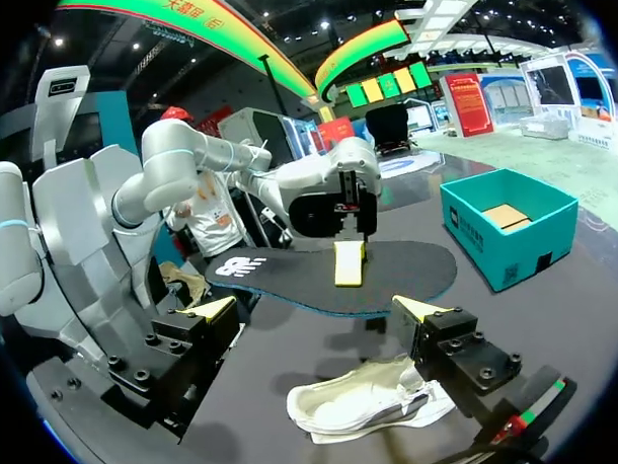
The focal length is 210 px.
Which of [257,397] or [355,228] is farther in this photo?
[257,397]

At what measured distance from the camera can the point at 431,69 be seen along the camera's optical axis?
16.691 feet

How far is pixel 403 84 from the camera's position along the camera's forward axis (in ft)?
18.56

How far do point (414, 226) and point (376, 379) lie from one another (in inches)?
23.75

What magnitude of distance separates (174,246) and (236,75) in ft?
22.54

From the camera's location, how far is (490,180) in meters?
0.51

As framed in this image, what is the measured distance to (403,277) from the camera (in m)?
0.17

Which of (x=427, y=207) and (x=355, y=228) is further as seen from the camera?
(x=427, y=207)

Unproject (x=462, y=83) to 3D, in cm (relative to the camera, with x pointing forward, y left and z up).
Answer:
(436.0, -499.4, 479.7)

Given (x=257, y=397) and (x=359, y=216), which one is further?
(x=257, y=397)

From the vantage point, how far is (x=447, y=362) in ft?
0.17

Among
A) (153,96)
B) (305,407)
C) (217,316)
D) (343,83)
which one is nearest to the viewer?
(217,316)

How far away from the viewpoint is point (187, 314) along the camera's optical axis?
0.08 m

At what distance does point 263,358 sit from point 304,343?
97 mm

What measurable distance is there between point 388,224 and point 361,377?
2.173 ft

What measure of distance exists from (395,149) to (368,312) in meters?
7.15

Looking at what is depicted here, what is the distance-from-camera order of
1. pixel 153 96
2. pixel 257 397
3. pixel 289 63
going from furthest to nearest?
pixel 289 63
pixel 153 96
pixel 257 397

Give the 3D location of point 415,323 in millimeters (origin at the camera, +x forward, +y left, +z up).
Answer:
(82, -48, -42)

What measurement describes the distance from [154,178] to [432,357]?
0.49 m

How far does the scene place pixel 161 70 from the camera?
11.917 ft

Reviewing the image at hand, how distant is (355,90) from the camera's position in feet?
20.96

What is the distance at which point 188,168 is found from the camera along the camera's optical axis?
0.38 meters

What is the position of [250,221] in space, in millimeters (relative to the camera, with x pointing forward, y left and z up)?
(2146, 597, 107)
